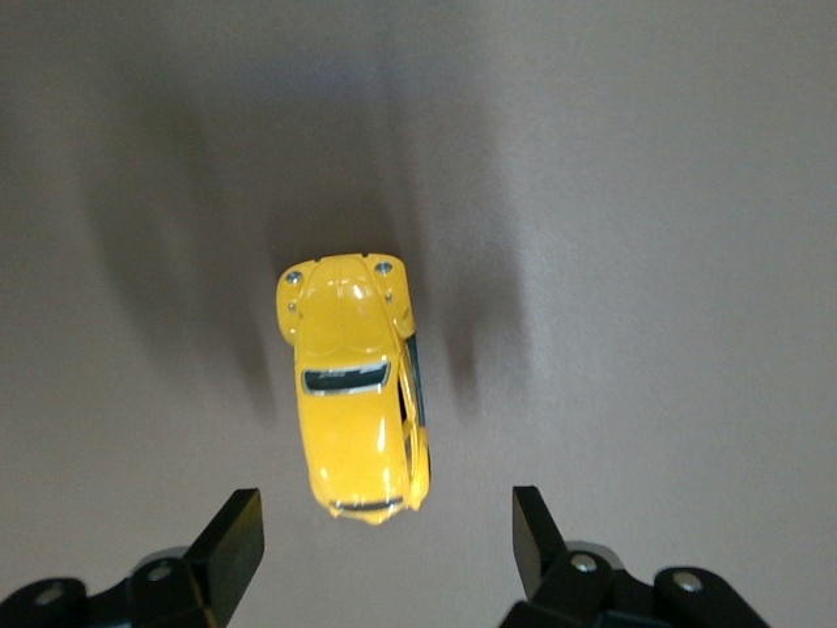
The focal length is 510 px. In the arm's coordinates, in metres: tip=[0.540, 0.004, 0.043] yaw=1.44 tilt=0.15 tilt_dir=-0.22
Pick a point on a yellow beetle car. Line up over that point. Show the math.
Yellow beetle car: pixel (344, 310)
Going straight down, the gripper lands at: (390, 484)
Offset right in the image ≈ -0.014 m
Offset up in the image ≈ 0.059 m
Image right, in the arm's axes = (cos(yaw), sin(yaw)) = (cos(1.44), sin(1.44)) = (0.130, 0.991)
Image up, in the arm's axes = (-sin(yaw), cos(yaw)) = (-0.991, 0.130)
Move = offset right × image right + offset up × image up = -0.014 × (0.130, 0.991) + 0.059 × (-0.991, 0.130) = (-0.060, -0.006) m
New position = tip + move = (0.540, 0.004) + (-0.060, -0.006) = (0.480, -0.002) m
Distance to move = √((-0.060)² + (-0.006)²) = 0.060 m
Lined up before the move (within 0.02 m)? 0.060 ≥ 0.02, so no
